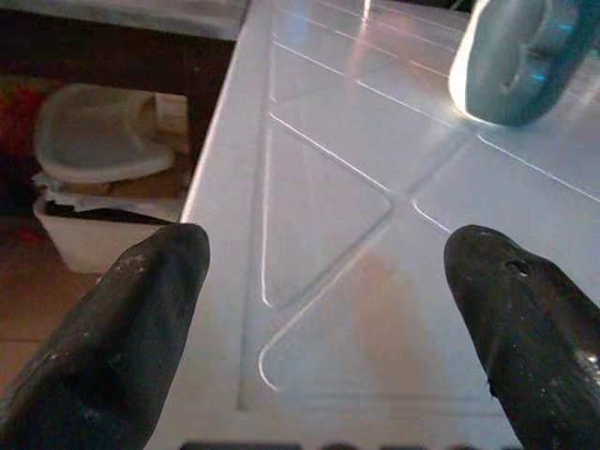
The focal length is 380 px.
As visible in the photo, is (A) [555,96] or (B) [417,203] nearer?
(B) [417,203]

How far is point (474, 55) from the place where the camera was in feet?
0.848

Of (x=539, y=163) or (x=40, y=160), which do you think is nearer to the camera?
(x=539, y=163)

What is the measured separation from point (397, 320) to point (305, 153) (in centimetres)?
10.9

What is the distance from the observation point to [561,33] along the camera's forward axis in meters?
0.215

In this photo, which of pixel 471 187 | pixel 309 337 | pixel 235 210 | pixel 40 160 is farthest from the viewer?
pixel 40 160

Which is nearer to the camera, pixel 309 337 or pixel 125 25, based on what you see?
pixel 309 337

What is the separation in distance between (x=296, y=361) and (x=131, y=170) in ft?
2.687

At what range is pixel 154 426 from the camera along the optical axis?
0.072 meters

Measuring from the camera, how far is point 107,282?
2.71 inches

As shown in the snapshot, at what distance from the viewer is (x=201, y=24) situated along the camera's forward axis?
0.376m

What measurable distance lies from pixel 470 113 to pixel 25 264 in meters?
1.029

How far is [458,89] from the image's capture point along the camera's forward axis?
27.7 cm

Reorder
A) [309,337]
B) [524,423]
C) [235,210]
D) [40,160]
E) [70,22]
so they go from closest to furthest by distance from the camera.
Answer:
[524,423], [309,337], [235,210], [70,22], [40,160]

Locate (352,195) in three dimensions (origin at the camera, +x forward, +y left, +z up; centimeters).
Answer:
(18.5, -2.5, 1.4)

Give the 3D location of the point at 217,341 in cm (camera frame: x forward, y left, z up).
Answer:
(11.7, 2.6, -3.6)

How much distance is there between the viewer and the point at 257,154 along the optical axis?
20.2 cm

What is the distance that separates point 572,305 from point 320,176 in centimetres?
13.9

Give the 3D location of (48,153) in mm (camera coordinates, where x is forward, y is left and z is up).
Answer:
(812, 543, 153)

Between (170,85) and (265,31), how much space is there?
0.129m

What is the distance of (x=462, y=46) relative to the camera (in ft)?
0.894

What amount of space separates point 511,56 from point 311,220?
17.5 cm

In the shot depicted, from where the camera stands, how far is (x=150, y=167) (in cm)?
84.7
